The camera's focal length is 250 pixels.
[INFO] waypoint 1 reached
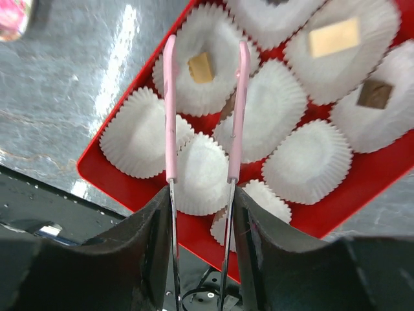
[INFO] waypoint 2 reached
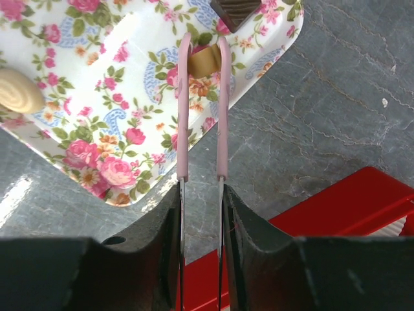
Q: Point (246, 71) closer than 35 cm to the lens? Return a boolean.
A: true
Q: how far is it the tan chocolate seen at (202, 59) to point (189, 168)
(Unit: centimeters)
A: about 10 cm
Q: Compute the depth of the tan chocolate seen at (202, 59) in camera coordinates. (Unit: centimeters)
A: about 15 cm
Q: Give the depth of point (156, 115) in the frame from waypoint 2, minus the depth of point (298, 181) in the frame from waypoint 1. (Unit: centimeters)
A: -5 cm
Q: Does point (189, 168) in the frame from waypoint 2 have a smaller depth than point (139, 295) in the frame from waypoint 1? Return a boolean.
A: false
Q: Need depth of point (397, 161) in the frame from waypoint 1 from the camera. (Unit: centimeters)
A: about 20 cm
